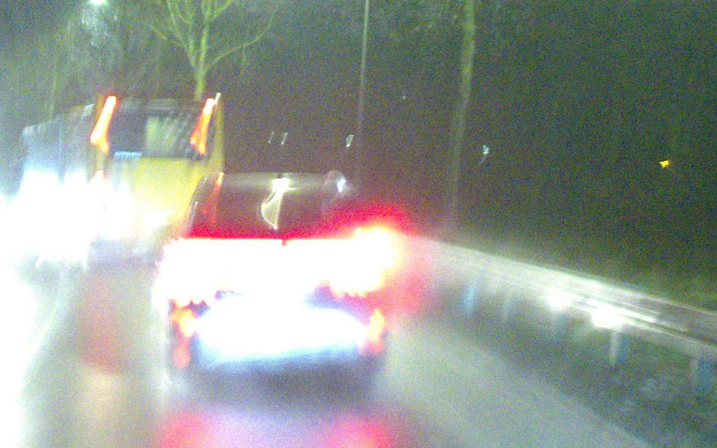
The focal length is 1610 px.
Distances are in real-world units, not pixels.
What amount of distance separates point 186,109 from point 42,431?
67.8 feet

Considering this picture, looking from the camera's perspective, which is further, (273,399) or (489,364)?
(489,364)

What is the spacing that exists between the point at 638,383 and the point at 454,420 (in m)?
1.69

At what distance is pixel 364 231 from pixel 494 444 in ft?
7.67

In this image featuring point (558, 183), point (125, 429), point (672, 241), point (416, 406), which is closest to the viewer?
point (125, 429)

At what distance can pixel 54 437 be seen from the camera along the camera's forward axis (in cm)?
1009

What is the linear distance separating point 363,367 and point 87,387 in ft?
7.35

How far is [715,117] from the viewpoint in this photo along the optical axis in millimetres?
47381

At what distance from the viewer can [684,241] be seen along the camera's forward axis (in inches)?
1418

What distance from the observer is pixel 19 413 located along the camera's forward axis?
437 inches

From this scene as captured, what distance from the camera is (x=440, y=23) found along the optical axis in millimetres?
23210

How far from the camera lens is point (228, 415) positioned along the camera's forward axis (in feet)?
36.5

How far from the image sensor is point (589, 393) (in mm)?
11182

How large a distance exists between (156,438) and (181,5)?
35.2m

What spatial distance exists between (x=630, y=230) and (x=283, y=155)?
31.2 metres

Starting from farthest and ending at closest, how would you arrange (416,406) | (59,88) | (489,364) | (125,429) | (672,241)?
(59,88) > (672,241) > (489,364) > (416,406) > (125,429)

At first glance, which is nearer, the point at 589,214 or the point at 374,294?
the point at 374,294

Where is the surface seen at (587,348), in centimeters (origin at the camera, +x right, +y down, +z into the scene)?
(210, 113, 1477)

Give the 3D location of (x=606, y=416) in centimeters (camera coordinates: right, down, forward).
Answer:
(160, 123, 1036)

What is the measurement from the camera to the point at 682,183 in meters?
39.8

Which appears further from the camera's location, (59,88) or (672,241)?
(59,88)

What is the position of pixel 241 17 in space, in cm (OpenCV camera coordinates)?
(-342, -601, 4704)

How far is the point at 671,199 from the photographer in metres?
40.5
